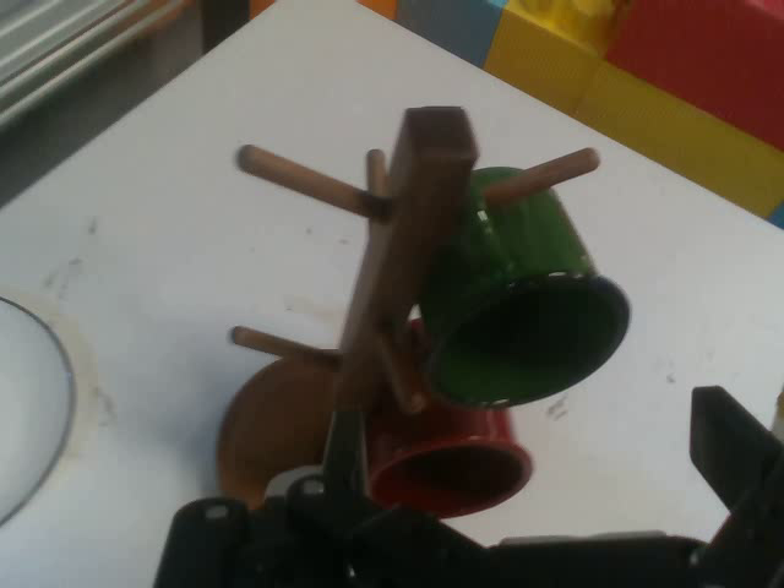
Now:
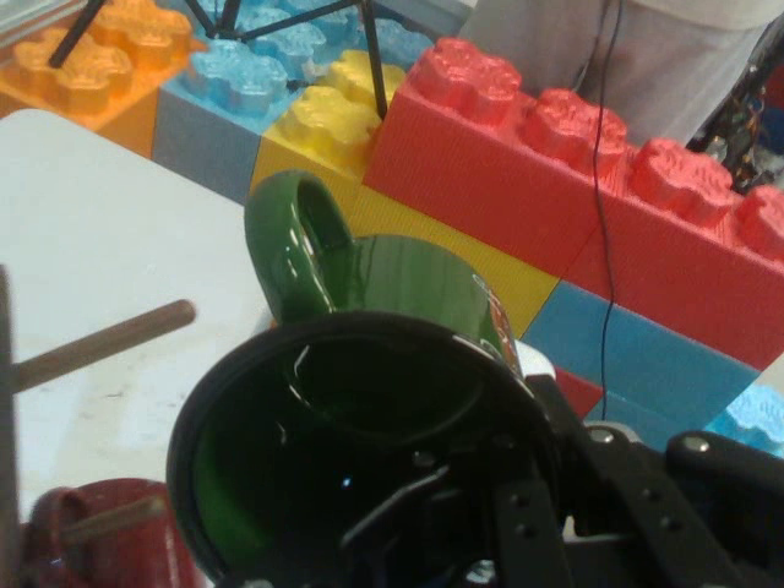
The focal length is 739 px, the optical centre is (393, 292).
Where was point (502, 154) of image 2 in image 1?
[769, 29]
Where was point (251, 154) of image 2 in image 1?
[490, 28]
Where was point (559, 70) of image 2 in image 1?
out of view
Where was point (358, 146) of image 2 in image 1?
[601, 18]
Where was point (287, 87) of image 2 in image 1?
out of view
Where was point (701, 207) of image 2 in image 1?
out of view
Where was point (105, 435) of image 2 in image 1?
hidden
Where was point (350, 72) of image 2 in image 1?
out of view
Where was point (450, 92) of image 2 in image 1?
out of view
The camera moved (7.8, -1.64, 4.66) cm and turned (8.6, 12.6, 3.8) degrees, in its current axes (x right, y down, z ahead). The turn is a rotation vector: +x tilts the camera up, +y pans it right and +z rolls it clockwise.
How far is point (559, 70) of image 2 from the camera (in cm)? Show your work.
Same point in image 1: out of view, so can't triangulate
Estimated depth ≈ 103.7 cm
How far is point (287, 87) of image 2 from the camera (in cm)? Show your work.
Same point in image 1: out of view, so can't triangulate
Estimated depth ≈ 110.6 cm
